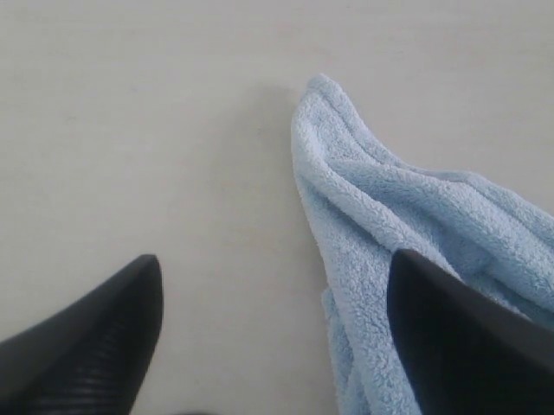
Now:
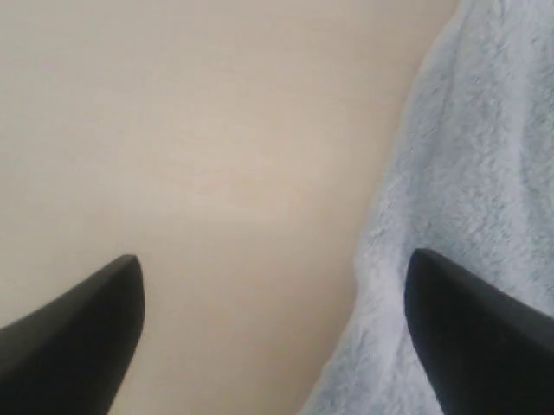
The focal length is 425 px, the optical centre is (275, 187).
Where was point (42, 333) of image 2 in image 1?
on the gripper
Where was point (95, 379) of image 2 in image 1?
on the gripper
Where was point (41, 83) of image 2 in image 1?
out of view
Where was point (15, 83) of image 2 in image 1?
out of view
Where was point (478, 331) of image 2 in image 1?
on the gripper
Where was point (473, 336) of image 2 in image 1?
on the gripper
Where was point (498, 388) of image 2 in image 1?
on the gripper
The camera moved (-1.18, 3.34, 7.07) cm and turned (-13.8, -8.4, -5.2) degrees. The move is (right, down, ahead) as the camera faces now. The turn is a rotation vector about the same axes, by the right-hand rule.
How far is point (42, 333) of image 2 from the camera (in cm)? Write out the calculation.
In image 1: it moves with the camera, so can't triangulate
Estimated depth ≈ 7.5 cm
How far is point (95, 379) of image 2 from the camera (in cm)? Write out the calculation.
In image 1: it moves with the camera, so can't triangulate
Estimated depth ≈ 9.1 cm
